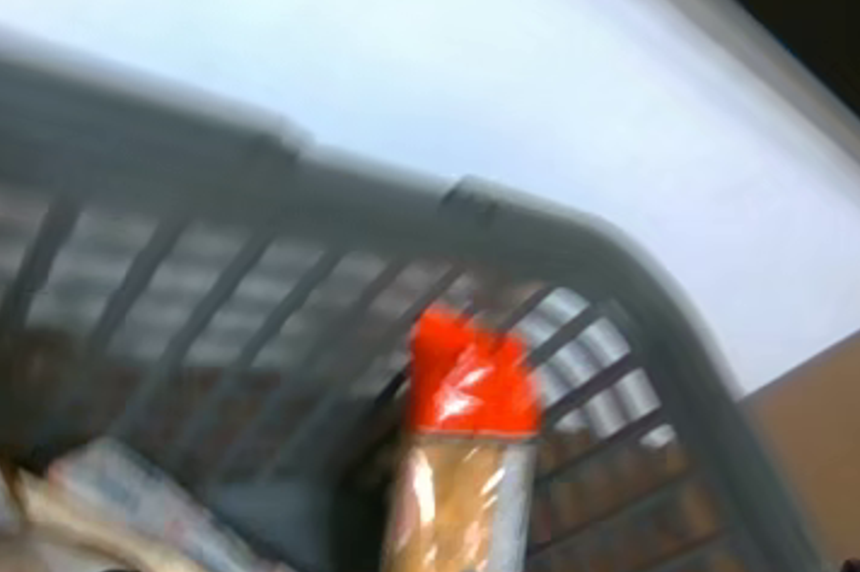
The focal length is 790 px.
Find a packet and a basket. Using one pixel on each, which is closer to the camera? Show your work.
Packet: at (452, 556), depth ≈ 41.9 cm
Basket: at (8, 244), depth ≈ 23.9 cm
Compare the depths: 23.9 < 41.9
Closer to the camera: basket
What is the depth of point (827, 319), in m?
0.77
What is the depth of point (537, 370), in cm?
45.9
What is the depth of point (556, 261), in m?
0.42
